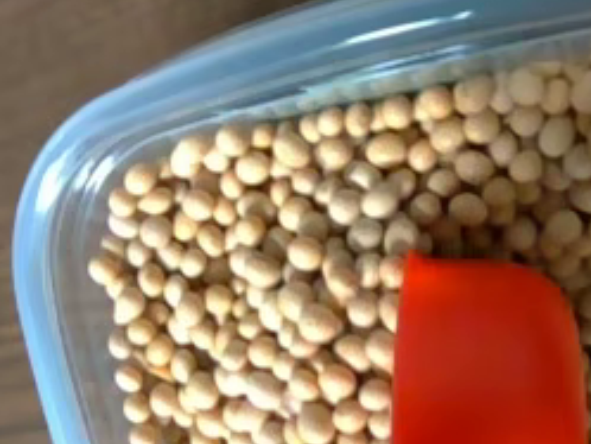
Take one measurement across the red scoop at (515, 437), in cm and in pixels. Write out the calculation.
Real size ≈ 3.0 cm
Opposite edges: (392, 430), (584, 442)
Size in the image = √((584 - 392)² + (442 - 430)²) = 192 px
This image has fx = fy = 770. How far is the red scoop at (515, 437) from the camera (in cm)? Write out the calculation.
Distance from the camera = focal length · real size / size in the image = 770 · 3.0 / 192 = 12.0 cm
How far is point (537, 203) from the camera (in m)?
0.14
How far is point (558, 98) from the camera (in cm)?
13.3
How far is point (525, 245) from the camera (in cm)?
14.2
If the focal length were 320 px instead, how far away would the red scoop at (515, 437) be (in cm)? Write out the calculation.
Distance from the camera = focal length · real size / size in the image = 320 · 3.0 / 192 = 5.0 cm
